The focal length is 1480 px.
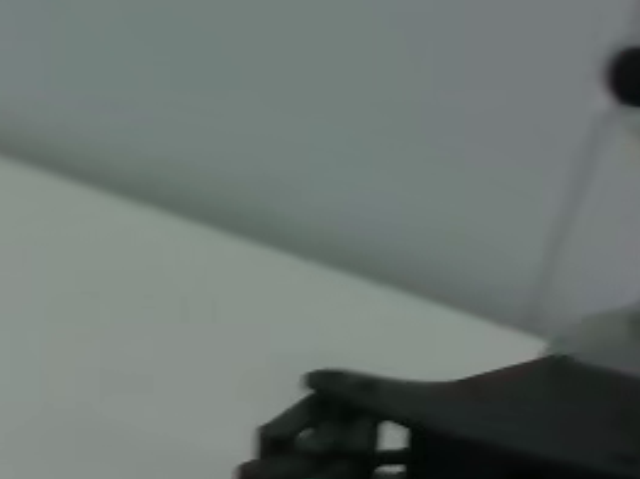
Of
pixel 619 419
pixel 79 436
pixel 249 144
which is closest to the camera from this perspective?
pixel 619 419

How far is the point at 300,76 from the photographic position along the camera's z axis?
2.654 ft

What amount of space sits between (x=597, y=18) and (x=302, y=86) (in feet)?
0.511

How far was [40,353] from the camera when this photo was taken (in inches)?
26.60

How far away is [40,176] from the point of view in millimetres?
838

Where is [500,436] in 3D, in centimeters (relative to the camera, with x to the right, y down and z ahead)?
(3.9, 4.4, 33.9)

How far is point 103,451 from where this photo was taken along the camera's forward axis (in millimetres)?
625

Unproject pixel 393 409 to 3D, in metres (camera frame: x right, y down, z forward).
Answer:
(0.017, 0.039, 0.346)

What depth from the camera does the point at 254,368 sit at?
0.725 meters

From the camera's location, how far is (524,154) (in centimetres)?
80.1

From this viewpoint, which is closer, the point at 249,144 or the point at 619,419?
the point at 619,419

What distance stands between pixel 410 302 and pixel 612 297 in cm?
10.6

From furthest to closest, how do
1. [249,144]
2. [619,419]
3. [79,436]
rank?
[249,144], [79,436], [619,419]

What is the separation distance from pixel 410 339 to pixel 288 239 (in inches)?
3.93

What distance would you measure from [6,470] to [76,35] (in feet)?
1.035

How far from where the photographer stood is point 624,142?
30.94 inches

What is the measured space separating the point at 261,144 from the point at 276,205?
3.8cm

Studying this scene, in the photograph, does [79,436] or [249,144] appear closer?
[79,436]

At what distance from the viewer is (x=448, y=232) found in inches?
32.67

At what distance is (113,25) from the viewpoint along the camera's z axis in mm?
820

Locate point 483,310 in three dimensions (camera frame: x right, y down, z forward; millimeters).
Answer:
(90, 39, 846)

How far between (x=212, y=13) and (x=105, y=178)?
12.5cm

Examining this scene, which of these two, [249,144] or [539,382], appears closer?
[539,382]
